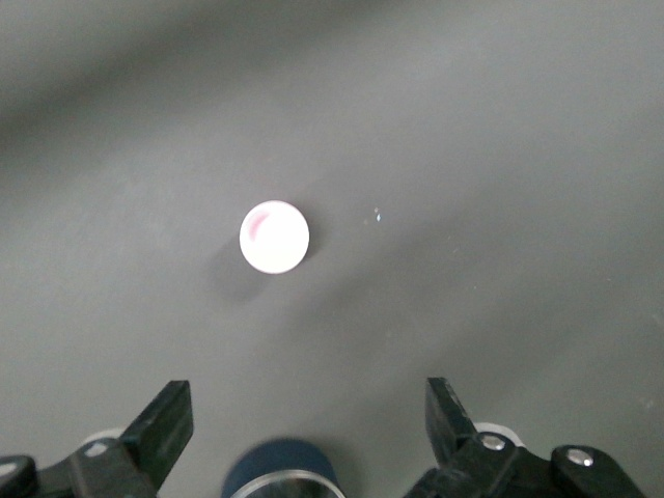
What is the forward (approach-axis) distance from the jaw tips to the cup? 31.6 cm
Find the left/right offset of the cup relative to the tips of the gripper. 6.2 cm left
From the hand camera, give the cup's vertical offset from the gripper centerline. 5.4 cm up
